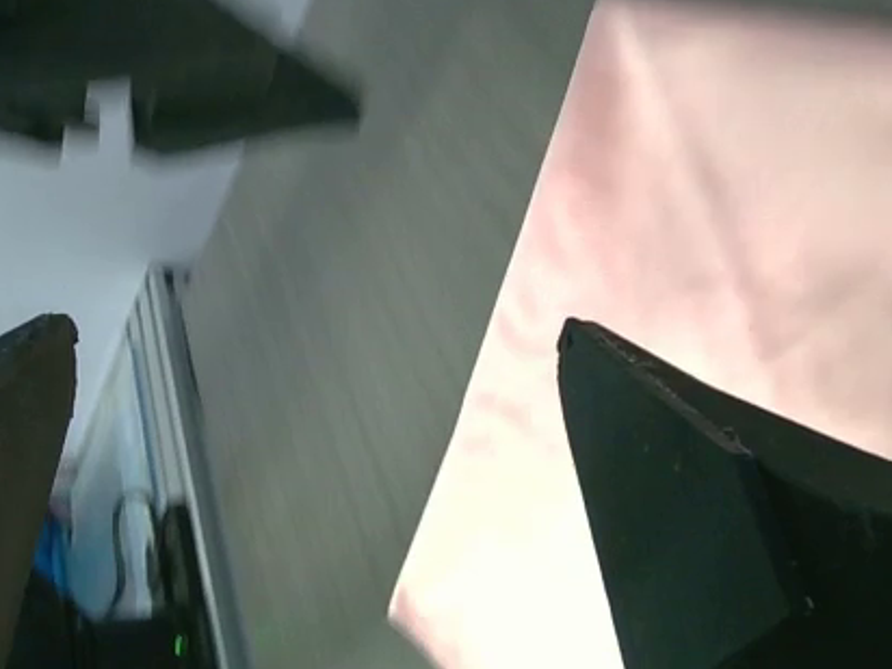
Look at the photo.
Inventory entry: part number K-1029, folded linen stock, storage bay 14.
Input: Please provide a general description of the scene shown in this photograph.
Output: A pale, pinkish-white cloth with soft creases lies across a grey surface, partly overexposed by bright light. Dark shapes intrude at the edges of the view, and a blurred background with a metallic-looking frame is visible at the left.
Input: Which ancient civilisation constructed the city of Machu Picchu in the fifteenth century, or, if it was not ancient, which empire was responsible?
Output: Machu Picchu was constructed by the Inca Empire.
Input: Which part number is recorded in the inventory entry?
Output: The recorded part number is K-1029.
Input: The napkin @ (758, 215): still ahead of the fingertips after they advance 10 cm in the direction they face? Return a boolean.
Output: False
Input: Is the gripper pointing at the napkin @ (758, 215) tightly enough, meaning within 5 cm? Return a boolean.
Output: False
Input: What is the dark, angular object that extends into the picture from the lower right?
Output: A gripper finger
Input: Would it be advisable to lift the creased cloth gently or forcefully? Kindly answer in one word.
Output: Gently
